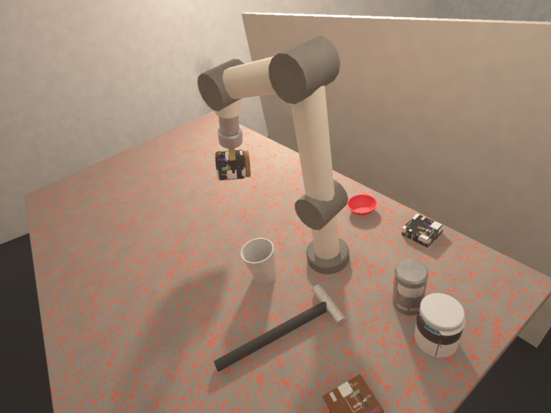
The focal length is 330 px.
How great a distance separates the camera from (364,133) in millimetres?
1475

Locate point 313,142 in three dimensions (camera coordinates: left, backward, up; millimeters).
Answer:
(-75, -641, 125)

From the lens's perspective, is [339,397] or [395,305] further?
[395,305]

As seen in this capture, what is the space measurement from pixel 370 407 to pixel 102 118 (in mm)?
2548

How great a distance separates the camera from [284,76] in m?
0.563

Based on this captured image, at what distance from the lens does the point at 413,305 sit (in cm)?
70.6

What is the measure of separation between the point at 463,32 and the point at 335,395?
1012 millimetres

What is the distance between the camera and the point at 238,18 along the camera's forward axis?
247.5 centimetres

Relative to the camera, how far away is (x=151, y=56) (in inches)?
92.69

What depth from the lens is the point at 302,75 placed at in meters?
0.535

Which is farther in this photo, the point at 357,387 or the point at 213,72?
the point at 213,72

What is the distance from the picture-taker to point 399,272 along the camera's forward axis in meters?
0.684

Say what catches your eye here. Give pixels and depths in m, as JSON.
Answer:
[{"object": "bowl", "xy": [361, 204], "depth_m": 1.042}, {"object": "jar", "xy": [439, 325], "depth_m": 0.594}, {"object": "cup", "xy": [257, 254], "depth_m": 0.894}]

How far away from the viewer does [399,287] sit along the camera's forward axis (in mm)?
692

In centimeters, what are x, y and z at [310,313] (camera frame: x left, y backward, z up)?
(-8.1, -75.8, -24.8)

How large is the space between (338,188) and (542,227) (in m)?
0.764

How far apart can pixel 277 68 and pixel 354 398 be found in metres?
0.610

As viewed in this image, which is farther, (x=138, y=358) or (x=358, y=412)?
(x=138, y=358)
